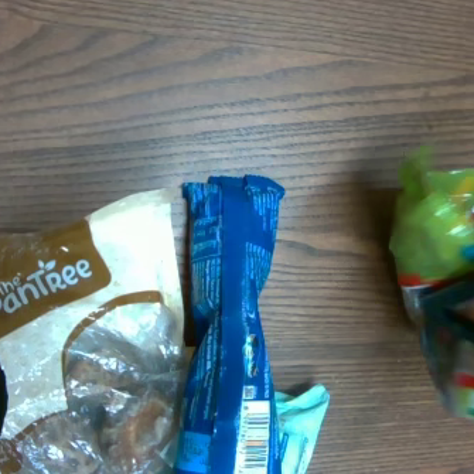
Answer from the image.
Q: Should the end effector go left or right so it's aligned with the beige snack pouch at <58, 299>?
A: left
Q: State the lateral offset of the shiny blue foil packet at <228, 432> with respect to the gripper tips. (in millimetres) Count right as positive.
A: -6
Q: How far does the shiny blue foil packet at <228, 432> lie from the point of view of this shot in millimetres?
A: 222
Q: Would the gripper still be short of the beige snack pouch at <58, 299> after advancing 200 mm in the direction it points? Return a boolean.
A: False
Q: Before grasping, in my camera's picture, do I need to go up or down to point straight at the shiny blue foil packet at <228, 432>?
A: down
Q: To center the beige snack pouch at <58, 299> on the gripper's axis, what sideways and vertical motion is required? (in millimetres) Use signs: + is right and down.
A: -90, 63
